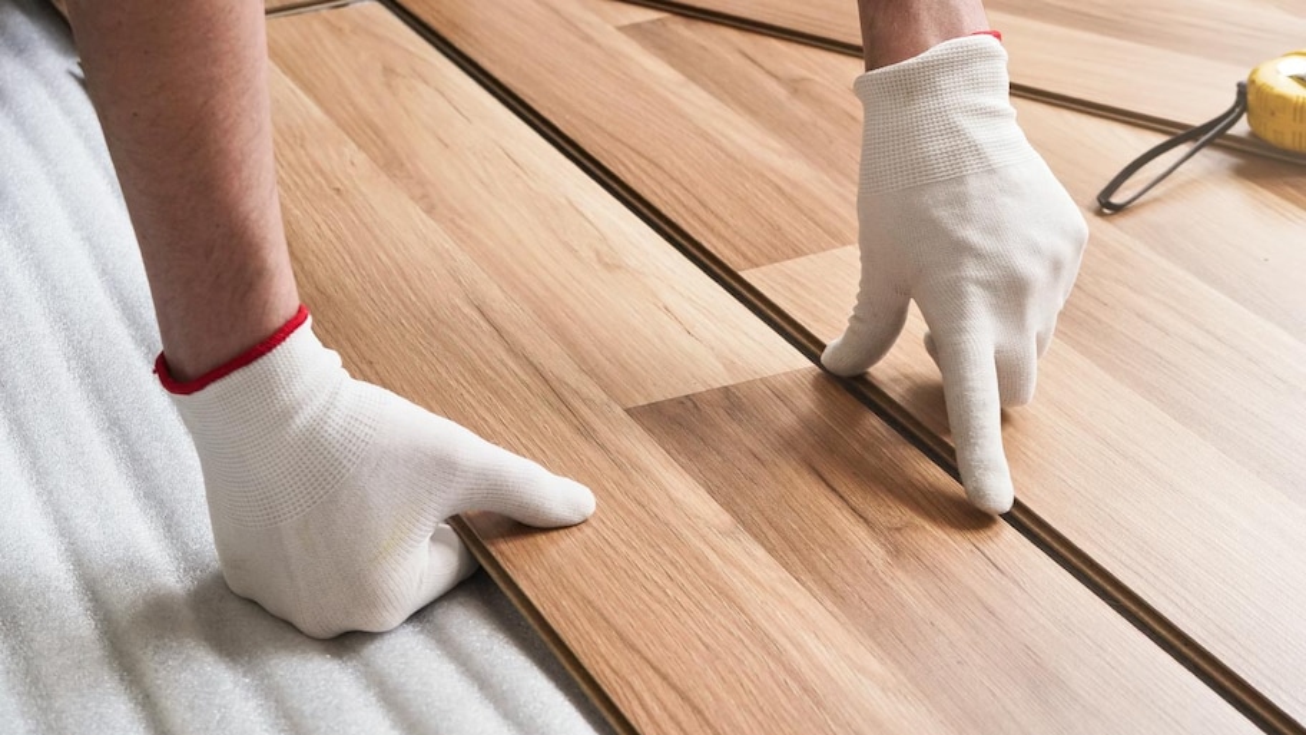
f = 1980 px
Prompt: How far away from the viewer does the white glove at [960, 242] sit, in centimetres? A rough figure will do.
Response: It's about 84 cm away.

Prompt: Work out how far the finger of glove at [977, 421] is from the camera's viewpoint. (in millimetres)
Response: About 827 mm.

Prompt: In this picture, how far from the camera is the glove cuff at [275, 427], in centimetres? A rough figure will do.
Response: That's 75 cm.

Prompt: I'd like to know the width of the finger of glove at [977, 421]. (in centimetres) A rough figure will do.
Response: 2 cm, roughly.

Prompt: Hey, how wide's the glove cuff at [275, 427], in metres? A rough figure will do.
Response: Best guess: 0.08 m.

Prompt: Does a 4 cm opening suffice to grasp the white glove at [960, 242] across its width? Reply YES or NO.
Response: NO

